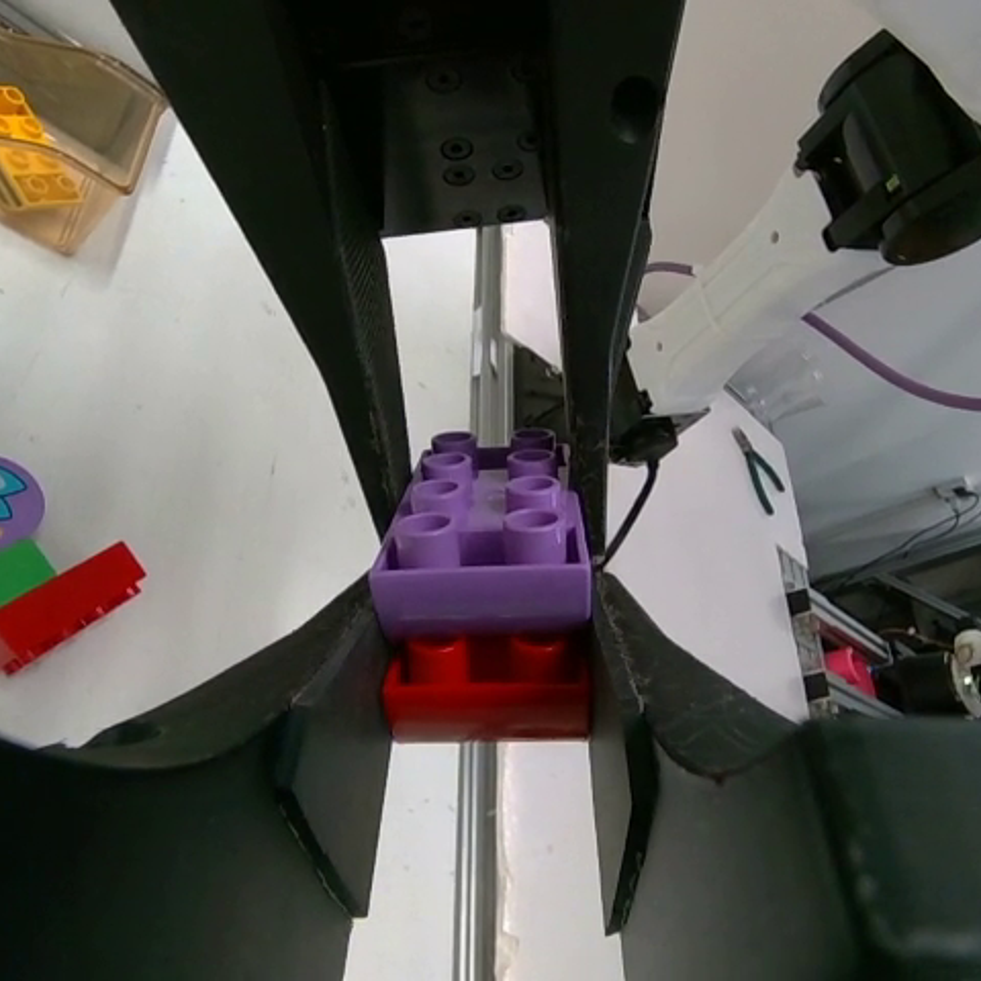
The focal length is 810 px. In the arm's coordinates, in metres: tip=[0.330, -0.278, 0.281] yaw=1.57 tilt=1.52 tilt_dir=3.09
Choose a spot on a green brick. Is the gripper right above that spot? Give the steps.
Green brick: pixel (19, 567)
Going straight down, the gripper lands at: (491, 588)
Error right in the picture ≈ -0.030 m
Error up in the picture ≈ 0.086 m
Picture right, in the arm's axes = (cos(yaw), sin(yaw)) = (cos(1.57), sin(1.57)) = (0.001, 1.000)
Picture up, in the arm's axes = (-sin(yaw), cos(yaw)) = (-1.000, 0.001)
Move = error right · picture right + error up · picture up = -0.030 · (0.001, 1.000) + 0.086 · (-1.000, 0.001) = (-0.086, -0.030) m
Goal = tip + move = (0.330, -0.278) + (-0.086, -0.030) = (0.244, -0.308) m
Length of the move = √((-0.086)² + (-0.030)²) = 0.091 m
Lined up (within 0.02 m)? 0.091 ≥ 0.02, so no
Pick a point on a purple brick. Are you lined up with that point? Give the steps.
Purple brick: pixel (483, 552)
Going straight down, the gripper lands at: (491, 588)
Error right in the picture ≈ -0.012 m
Error up in the picture ≈ -0.002 m
Picture right, in the arm's axes = (cos(yaw), sin(yaw)) = (cos(1.57), sin(1.57)) = (0.001, 1.000)
Picture up, in the arm's axes = (-sin(yaw), cos(yaw)) = (-1.000, 0.001)
Move = error right · picture right + error up · picture up = -0.012 · (0.001, 1.000) + (-0.002) · (-1.000, 0.001) = (0.002, -0.012) m
Goal = tip + move = (0.330, -0.278) + (0.002, -0.012) = (0.332, -0.290) m
Length of the move = √(0.002² + (-0.012)²) = 0.012 m
Lined up (within 0.02 m)? 0.012 < 0.02, so yes
